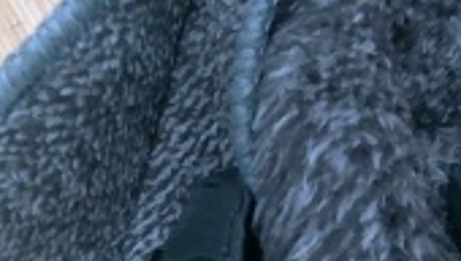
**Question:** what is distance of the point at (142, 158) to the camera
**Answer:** 106 millimetres.

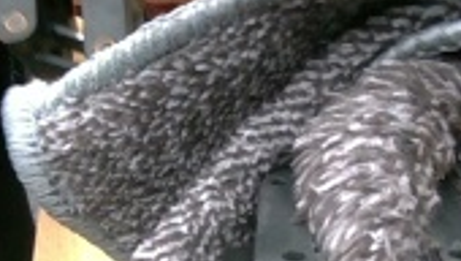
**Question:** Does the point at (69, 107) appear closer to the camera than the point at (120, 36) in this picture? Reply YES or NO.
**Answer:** YES.

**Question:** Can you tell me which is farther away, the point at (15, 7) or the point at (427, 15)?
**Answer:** The point at (15, 7).

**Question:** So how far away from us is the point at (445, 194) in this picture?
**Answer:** 83 millimetres.

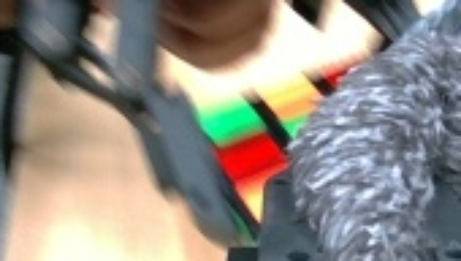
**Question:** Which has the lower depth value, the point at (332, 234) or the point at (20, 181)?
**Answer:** The point at (332, 234).

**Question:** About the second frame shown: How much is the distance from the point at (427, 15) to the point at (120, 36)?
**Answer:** 71 millimetres.

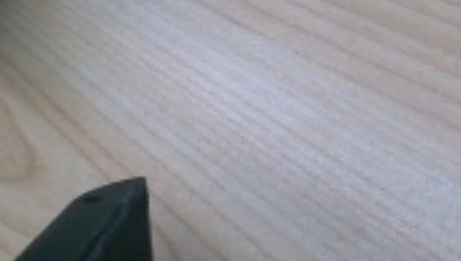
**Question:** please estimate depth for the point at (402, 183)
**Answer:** 130 millimetres.

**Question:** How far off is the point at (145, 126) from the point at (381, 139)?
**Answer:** 58 millimetres.

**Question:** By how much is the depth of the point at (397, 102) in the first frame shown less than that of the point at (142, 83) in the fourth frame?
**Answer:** 68 millimetres.

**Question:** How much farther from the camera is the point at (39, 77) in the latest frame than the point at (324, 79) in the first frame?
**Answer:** 75 millimetres.

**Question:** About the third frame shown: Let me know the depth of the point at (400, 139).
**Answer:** 81 millimetres.

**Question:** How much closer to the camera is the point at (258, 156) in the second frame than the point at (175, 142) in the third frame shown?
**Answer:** 51 millimetres.

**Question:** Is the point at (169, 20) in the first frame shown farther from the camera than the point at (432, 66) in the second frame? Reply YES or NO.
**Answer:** YES.

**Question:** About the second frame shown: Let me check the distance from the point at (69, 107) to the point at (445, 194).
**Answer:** 58 millimetres.

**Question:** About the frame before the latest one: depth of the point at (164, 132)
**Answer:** 144 millimetres.

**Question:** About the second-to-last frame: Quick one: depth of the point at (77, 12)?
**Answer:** 157 millimetres.

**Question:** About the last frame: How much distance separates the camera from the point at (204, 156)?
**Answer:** 142 millimetres.

